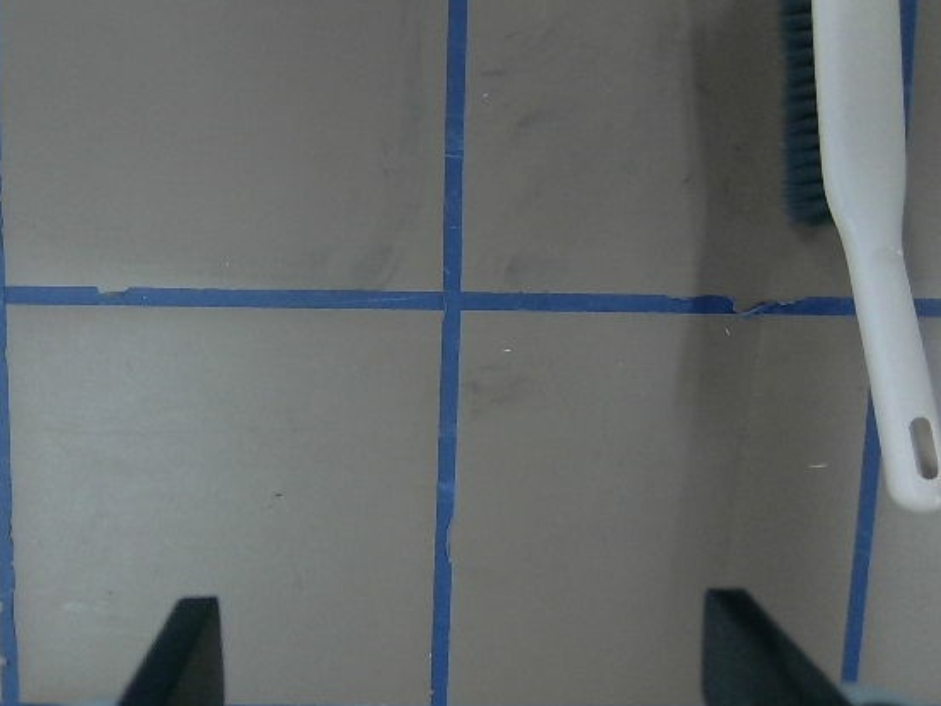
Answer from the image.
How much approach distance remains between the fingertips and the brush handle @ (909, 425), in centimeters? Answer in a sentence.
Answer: The approach-axis offset between the TCP and the brush handle @ (909, 425) is 19.4 centimeters.
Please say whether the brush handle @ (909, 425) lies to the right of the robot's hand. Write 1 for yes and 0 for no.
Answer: 1
